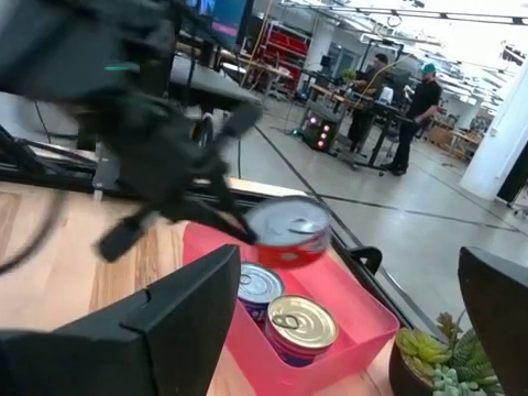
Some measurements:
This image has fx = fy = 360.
Report the horizontal and vertical correction that brings the gripper in line with the red tray at [321, 281]. Measure in centimeters. Round it. Reply in plain English.
I'd say 0 centimetres to the left and 25 centimetres down.
What's the along-axis gap between the gripper tips and the red tray at [321, 281] (centimeters)? Round it. Reply in plain English.
36 centimetres more.
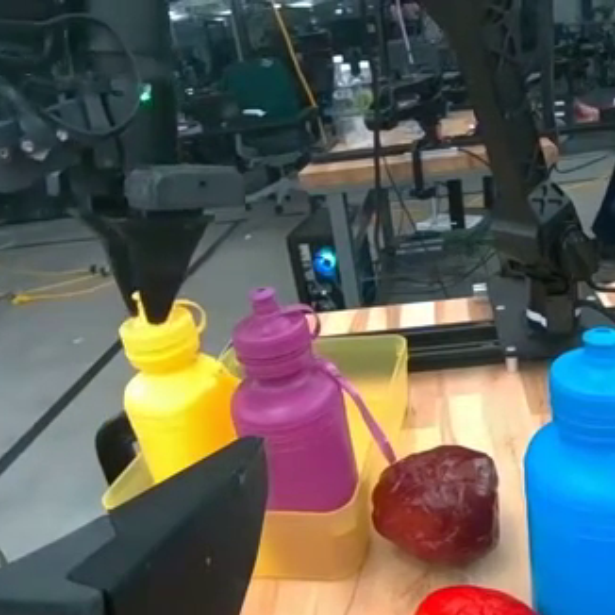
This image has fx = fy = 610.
Report the horizontal and vertical correction that brings the gripper in line with the blue bottle at [598, 600]. Measure in centimeters. Round it. Reply in plain English.
I'd say 9 centimetres to the right and 16 centimetres down.
What's the along-axis gap between the gripper tips and the blue bottle at [598, 600] (centimeters)? Round it. Reply in plain English.
14 centimetres more.
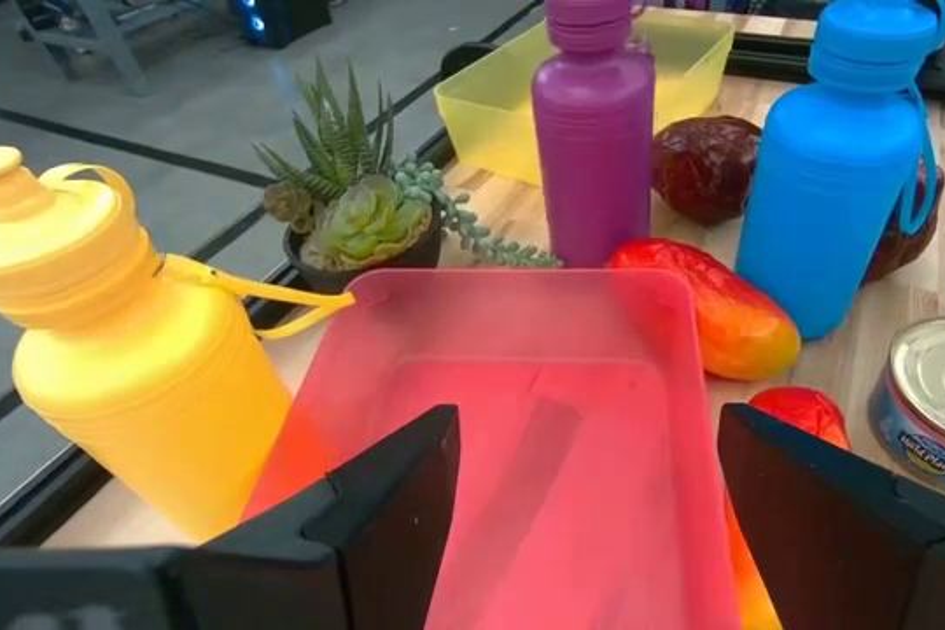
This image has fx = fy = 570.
What's the along-axis gap between the gripper tips and the yellow bottle at [142, 368] (centimeters)? Round it. Reply in plain English.
7 centimetres more.
